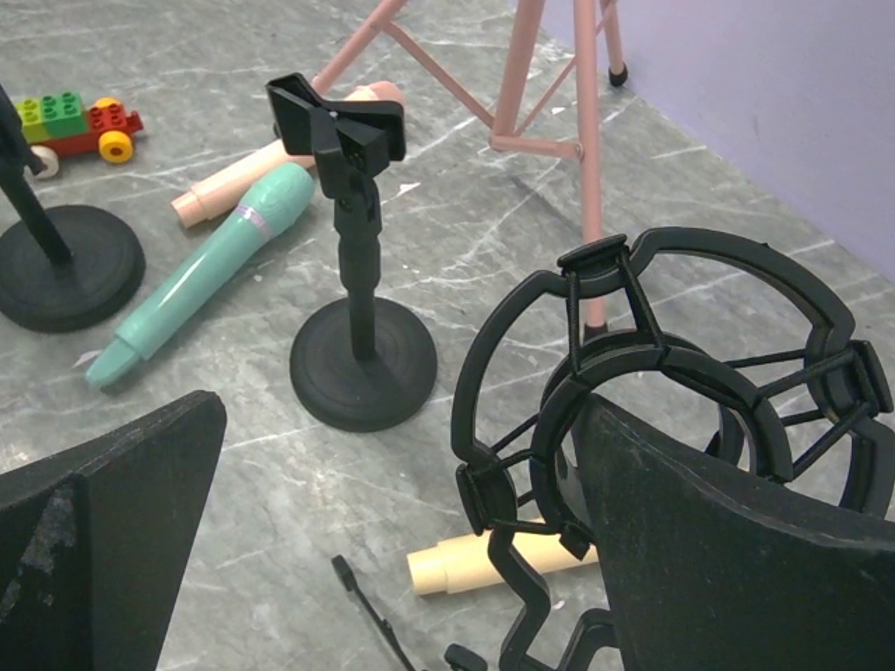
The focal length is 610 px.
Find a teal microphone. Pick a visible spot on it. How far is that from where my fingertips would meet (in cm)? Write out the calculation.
Where the fingertips would meet: at (391, 409), depth ≈ 14.9 cm
Teal microphone: at (274, 201), depth ≈ 49.2 cm
Ahead = object depth - fingertip depth = 49.2 - 14.9 = 34.3 cm
Right of the fingertips ≈ -10.8 cm
Down from the fingertips ≈ -12.5 cm
Straight-line distance = √(ahead² + right² + down²) = √(34.3² + (-10.8)² + (-12.5)²) = 38.1 cm
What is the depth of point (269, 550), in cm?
38.7
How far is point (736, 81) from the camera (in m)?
0.566
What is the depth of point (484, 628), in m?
0.370
